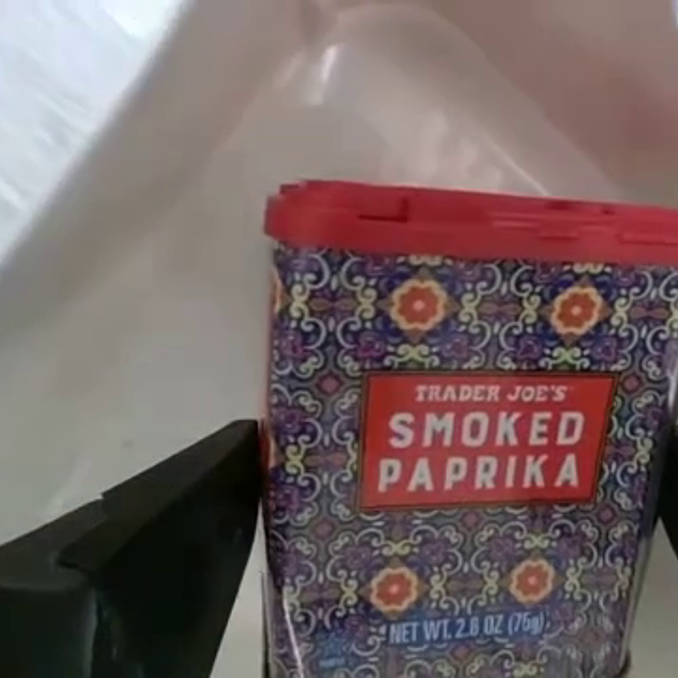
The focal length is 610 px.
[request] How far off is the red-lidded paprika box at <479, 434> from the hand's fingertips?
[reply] 23 millimetres, roughly.
